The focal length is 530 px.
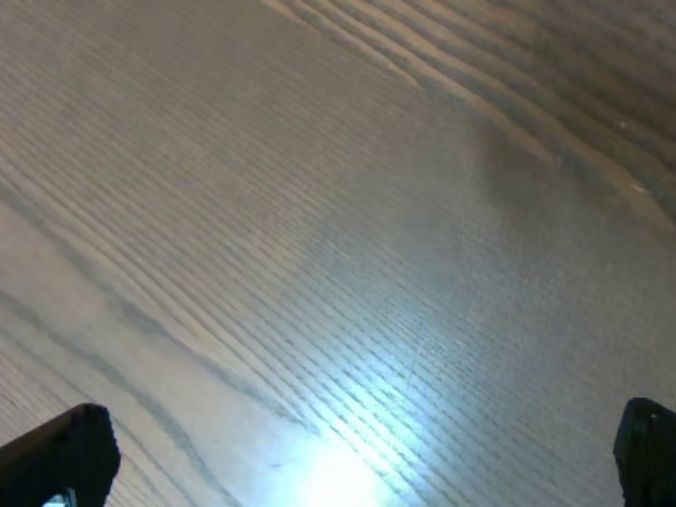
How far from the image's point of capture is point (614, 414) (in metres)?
0.240

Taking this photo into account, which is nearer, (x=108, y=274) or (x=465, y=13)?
(x=465, y=13)

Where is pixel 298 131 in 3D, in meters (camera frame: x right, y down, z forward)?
(-0.021, -0.067, 0.289)

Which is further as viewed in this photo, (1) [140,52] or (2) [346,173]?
(1) [140,52]

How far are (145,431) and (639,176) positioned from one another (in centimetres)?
30.1

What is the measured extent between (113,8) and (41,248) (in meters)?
0.158

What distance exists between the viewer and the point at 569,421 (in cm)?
24.6

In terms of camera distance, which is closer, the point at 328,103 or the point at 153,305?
the point at 328,103

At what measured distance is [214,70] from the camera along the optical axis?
0.305 metres

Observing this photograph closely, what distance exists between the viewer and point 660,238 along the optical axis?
9.21 inches

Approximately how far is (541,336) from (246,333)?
15.6 centimetres

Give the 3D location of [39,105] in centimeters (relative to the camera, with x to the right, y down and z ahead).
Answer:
(-19.4, -9.6, 34.5)

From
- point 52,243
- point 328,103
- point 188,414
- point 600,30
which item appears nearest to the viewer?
point 600,30

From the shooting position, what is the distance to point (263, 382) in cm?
29.6

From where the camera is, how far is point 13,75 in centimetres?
35.2

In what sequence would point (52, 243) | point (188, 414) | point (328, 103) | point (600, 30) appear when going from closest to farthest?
point (600, 30) < point (328, 103) < point (188, 414) < point (52, 243)

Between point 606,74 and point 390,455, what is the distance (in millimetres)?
214

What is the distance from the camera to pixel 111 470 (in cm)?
9.9

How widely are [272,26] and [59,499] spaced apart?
0.267 meters

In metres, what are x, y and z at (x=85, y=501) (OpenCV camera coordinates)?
(-0.041, 0.041, 0.088)

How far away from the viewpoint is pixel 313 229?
0.286 m

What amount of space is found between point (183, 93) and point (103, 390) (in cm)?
18.7

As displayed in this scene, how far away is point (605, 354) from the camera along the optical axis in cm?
24.1
